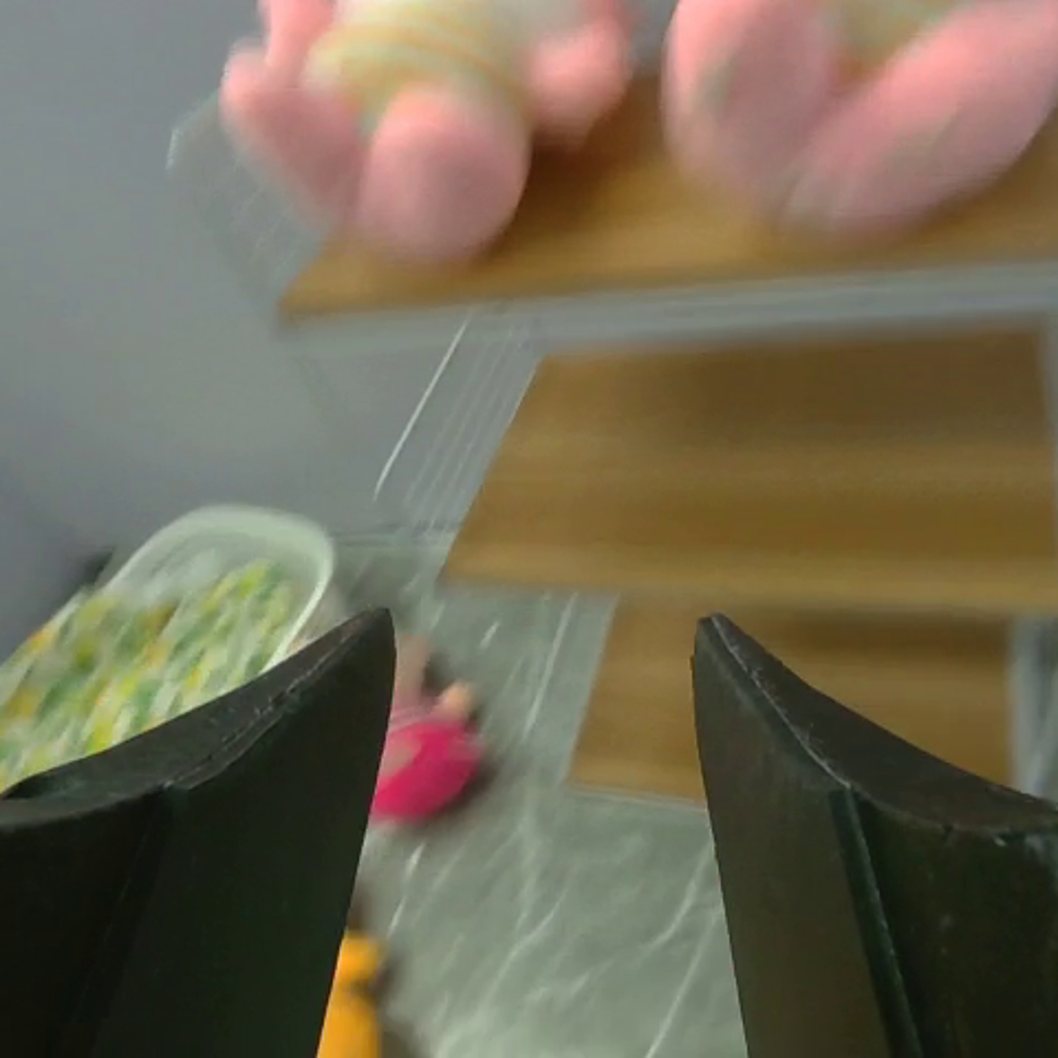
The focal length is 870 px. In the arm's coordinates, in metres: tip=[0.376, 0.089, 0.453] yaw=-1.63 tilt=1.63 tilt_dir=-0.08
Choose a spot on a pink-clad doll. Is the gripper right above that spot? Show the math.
Pink-clad doll: at (393, 115)
Spot straight below the gripper: (737, 974)
Error right in the picture ≈ -0.045 m
Error up in the picture ≈ 0.191 m
Picture right, in the arm's axes = (cos(yaw), sin(yaw)) = (cos(-1.63), sin(-1.63)) = (-0.059, -0.998)
Picture up, in the arm's axes = (-sin(yaw), cos(yaw)) = (0.998, -0.059)
Move = error right · picture right + error up · picture up = -0.045 · (-0.059, -0.998) + 0.191 · (0.998, -0.059) = (0.193, 0.034) m
New position = tip + move = (0.376, 0.089) + (0.193, 0.034) = (0.569, 0.123) m
Distance to move = √(0.193² + 0.034²) = 0.196 m
Lined up (within 0.02 m)? 0.196 ≥ 0.02, so no
